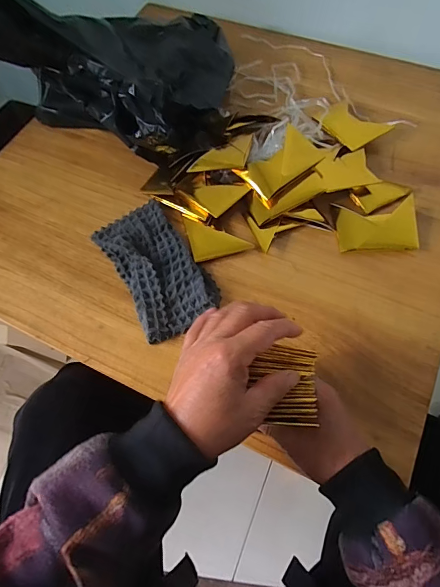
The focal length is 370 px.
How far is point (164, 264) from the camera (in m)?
0.454
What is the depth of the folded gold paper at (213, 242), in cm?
48.9
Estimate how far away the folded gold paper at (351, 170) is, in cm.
50.2
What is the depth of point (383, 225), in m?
0.467
